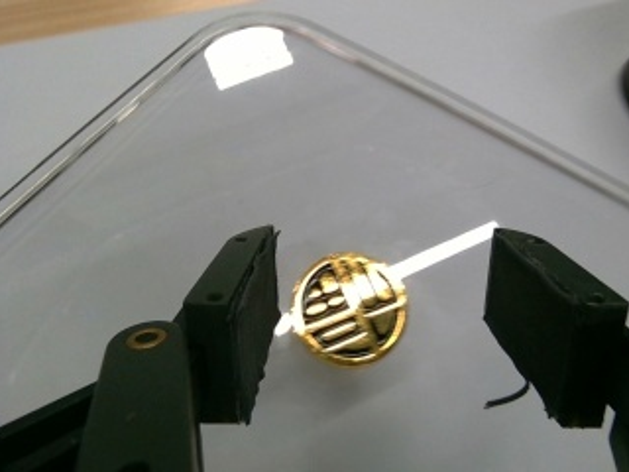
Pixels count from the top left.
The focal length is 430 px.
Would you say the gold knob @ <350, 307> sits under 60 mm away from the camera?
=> No
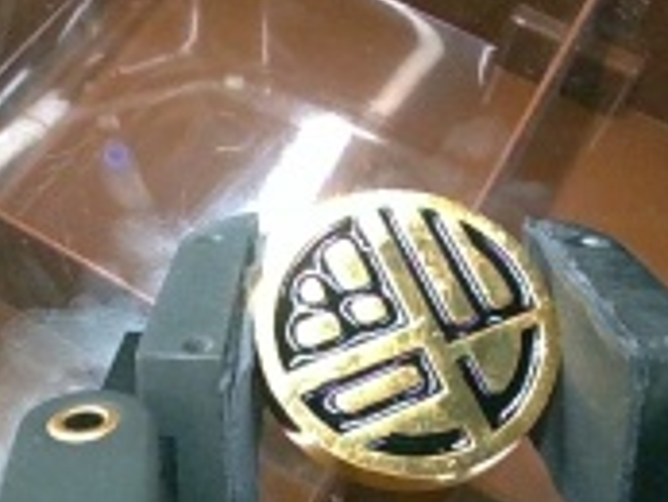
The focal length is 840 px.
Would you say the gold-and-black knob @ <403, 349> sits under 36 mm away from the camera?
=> No
